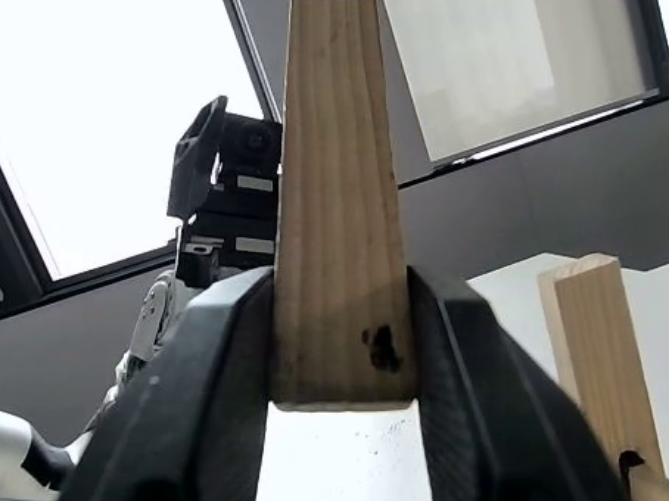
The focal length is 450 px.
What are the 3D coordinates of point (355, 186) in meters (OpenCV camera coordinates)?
(0.005, -0.016, 0.109)

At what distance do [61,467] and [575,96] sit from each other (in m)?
1.897

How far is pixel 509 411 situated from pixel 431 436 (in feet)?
0.078

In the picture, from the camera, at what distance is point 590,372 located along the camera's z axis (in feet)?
0.674

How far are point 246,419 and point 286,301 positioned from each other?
0.028 meters

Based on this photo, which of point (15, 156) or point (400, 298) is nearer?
point (400, 298)

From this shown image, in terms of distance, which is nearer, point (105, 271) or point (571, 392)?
point (571, 392)

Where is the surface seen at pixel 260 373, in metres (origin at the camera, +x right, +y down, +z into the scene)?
(-0.014, 0.023, 0.085)

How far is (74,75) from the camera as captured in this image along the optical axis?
1.399 meters

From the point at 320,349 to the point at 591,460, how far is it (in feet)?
0.172

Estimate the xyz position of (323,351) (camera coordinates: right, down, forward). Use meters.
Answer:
(-0.002, 0.021, 0.092)

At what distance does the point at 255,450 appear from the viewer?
8.1cm

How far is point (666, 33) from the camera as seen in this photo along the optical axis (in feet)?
5.488

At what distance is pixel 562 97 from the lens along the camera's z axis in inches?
65.75

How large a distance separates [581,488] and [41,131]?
66.18 inches

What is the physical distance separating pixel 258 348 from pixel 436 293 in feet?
0.115

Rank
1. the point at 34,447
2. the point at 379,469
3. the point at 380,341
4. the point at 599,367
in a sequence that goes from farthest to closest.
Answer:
the point at 379,469 → the point at 34,447 → the point at 599,367 → the point at 380,341

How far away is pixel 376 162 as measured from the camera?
11.2 cm

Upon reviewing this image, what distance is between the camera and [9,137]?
1.395m

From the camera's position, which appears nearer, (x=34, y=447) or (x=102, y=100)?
(x=34, y=447)

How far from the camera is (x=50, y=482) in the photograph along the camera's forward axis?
0.348 metres

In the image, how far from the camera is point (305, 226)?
10.5cm

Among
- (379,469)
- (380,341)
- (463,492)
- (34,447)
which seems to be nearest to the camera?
(463,492)
